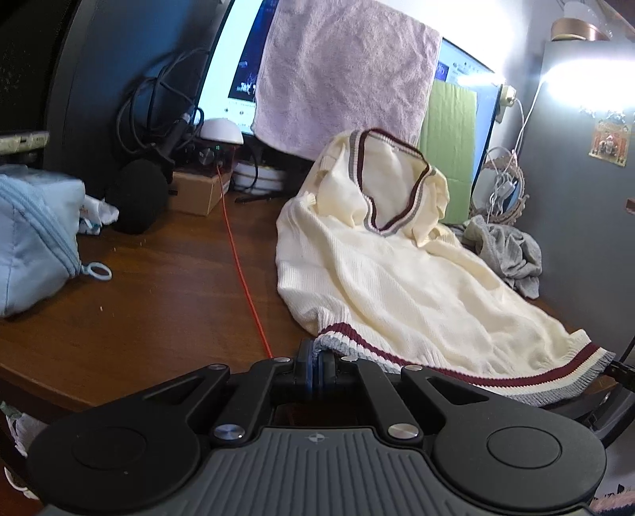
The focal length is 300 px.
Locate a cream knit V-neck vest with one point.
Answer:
[401, 278]

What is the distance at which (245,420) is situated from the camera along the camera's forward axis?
64 millimetres

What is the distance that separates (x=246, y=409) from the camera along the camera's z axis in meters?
0.07

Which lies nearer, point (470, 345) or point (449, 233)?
point (470, 345)

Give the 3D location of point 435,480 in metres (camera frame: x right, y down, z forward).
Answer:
(0.023, 0.039, 0.043)

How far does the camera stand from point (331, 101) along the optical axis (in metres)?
0.44

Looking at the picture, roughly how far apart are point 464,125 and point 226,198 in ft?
1.60

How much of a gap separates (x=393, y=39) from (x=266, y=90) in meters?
0.26

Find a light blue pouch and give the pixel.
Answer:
(36, 242)

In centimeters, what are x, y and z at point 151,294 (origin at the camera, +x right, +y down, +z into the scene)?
(-12.1, 1.3, 19.2)

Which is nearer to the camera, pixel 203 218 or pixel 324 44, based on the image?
pixel 203 218

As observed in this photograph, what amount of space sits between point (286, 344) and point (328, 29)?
1.690 ft

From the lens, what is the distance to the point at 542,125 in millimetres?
498

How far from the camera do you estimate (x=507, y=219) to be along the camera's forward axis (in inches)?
22.39

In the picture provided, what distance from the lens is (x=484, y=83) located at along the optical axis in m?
0.48

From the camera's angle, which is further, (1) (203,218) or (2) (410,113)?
(2) (410,113)

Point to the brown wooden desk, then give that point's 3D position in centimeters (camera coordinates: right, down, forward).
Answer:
[159,310], at (-10.8, 2.3, 18.1)

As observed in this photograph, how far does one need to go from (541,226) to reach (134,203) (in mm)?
742

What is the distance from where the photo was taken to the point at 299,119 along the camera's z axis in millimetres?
447

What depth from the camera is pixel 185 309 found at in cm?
19.1
